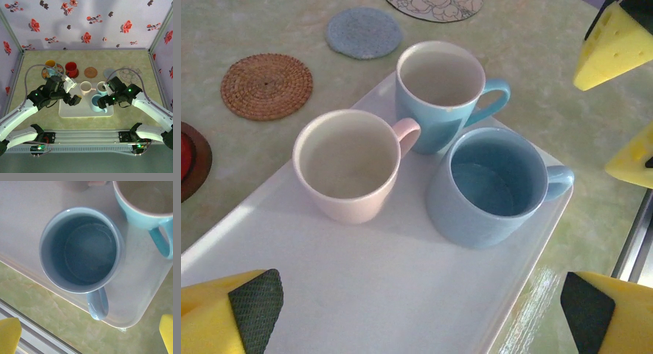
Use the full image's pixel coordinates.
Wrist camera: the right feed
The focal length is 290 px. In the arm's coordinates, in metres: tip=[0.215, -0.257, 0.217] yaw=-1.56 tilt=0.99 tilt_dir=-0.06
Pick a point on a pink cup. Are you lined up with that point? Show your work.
Pink cup: pixel (347, 164)
Where the gripper would land if lowered straight down: (396, 304)
Gap right in the picture ≈ -0.059 m
Gap up in the picture ≈ 0.130 m
Picture right, in the arm's axes = (cos(yaw), sin(yaw)) = (cos(-1.56), sin(-1.56)) = (0.011, -1.000)
Picture up, in the arm's axes = (-sin(yaw), cos(yaw)) = (1.000, 0.011)
Move = gap right * picture right + gap up * picture up = -0.059 * (0.011, -1.000) + 0.130 * (1.000, 0.011) = (0.129, 0.060) m
Target = tip + move = (0.215, -0.257) + (0.129, 0.060) = (0.344, -0.197) m
Length of the move = sqrt(0.129^2 + 0.060^2) = 0.142 m
Lined up (within 0.02 m)? 0.142 >= 0.02, so no
